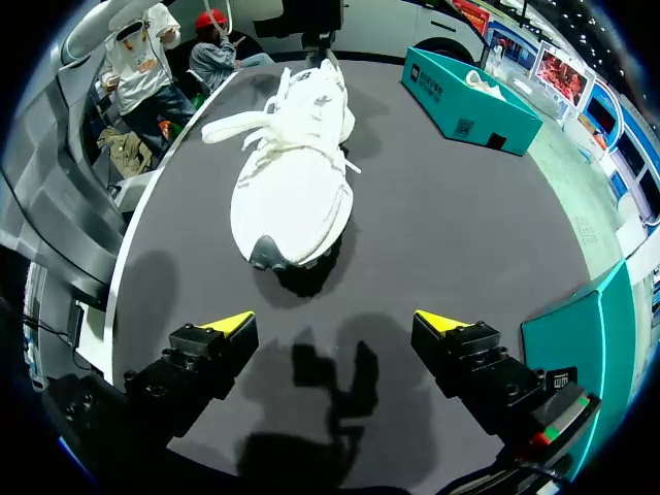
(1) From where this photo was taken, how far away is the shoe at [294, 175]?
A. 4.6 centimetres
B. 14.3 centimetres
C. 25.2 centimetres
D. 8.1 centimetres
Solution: B.
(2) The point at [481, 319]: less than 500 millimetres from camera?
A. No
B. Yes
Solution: B.
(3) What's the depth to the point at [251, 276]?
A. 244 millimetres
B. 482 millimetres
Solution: A.
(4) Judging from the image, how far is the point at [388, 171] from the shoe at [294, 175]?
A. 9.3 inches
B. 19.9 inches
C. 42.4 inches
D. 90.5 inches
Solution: A.
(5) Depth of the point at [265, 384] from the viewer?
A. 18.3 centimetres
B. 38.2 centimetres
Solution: A.
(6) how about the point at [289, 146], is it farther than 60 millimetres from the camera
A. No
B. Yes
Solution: B.
